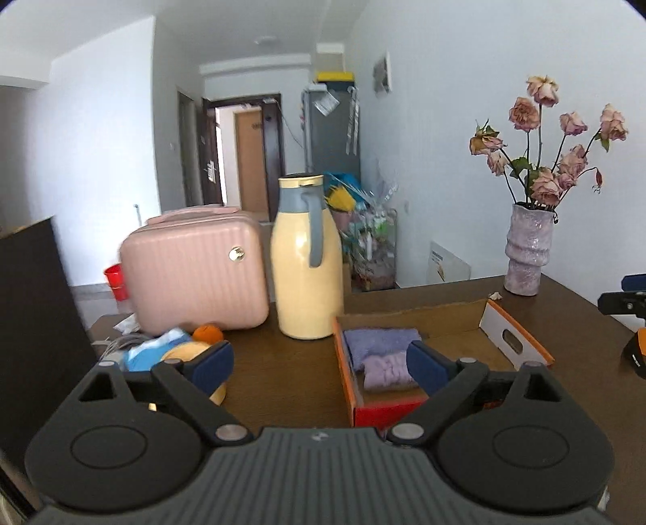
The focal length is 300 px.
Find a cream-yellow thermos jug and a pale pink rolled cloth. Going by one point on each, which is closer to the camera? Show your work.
Cream-yellow thermos jug: at (305, 283), depth ≈ 54.8 cm
Pale pink rolled cloth: at (386, 374), depth ≈ 42.9 cm
Compare the depths: 42.9 < 54.8
Closer to the camera: pale pink rolled cloth
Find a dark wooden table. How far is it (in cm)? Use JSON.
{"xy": [279, 364], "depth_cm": 52.4}
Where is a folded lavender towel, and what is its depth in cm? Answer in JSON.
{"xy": [380, 341], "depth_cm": 50.6}
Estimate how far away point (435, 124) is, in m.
1.437
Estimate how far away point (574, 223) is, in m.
0.662
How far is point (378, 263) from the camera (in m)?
2.310
